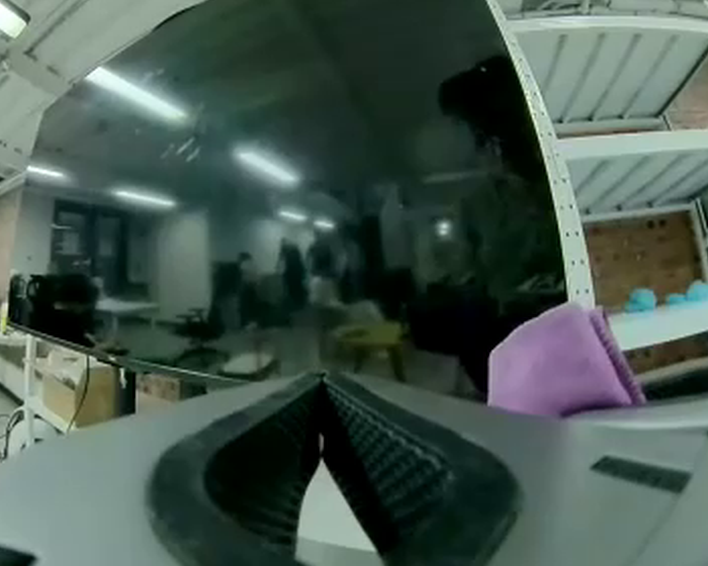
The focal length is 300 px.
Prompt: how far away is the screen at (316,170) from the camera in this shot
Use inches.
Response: The depth is 13.3 inches.

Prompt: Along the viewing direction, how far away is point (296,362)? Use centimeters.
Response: Point (296,362) sits about 34.4 centimeters away.

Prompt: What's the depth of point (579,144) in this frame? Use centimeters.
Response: Estimated at 60.5 centimeters.

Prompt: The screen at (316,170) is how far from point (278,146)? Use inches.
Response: 2.6 inches or so.

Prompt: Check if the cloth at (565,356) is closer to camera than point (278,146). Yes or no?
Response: yes

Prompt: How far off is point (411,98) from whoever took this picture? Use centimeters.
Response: The camera is 31.2 centimeters from point (411,98).

